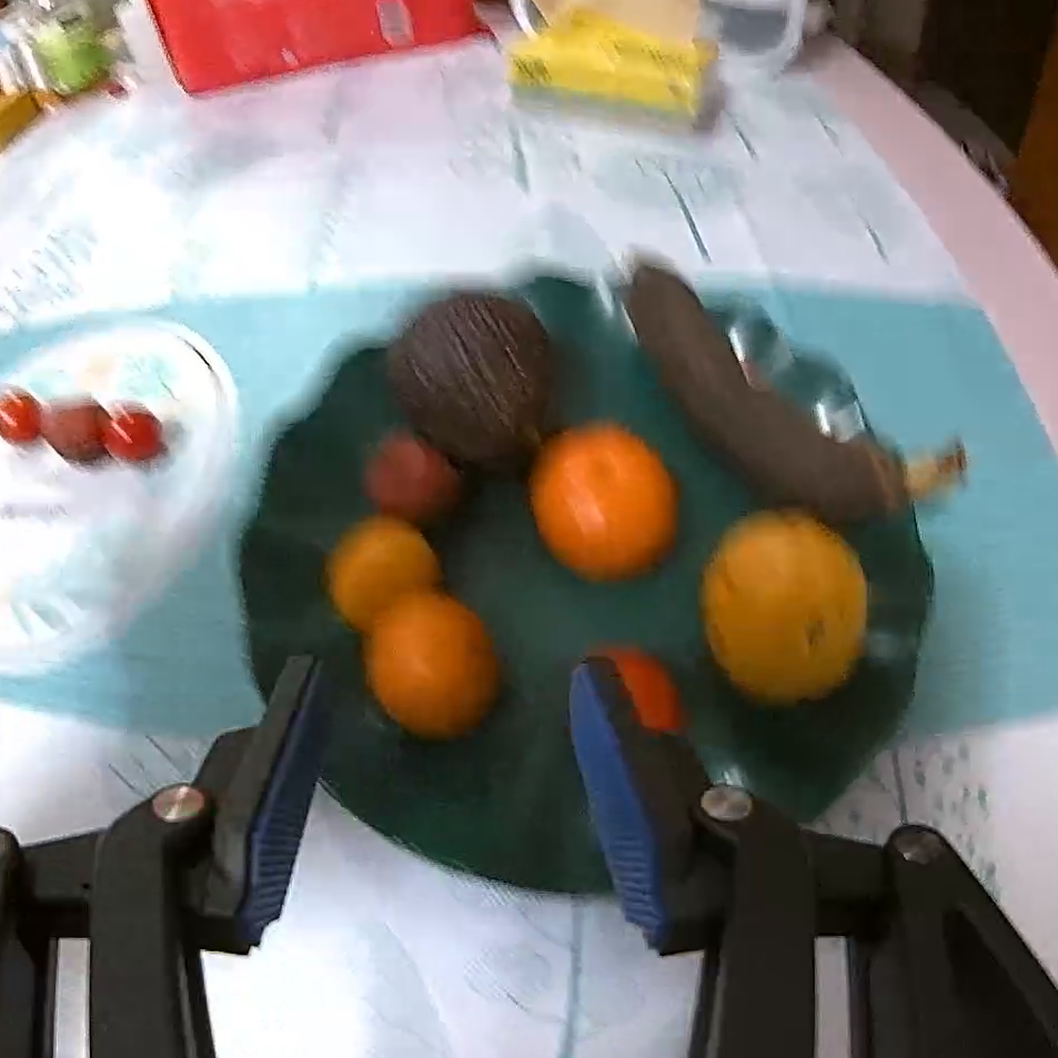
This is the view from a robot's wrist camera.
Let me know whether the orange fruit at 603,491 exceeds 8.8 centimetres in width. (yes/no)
no
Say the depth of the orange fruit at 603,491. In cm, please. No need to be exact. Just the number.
20
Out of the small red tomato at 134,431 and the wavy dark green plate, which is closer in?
wavy dark green plate
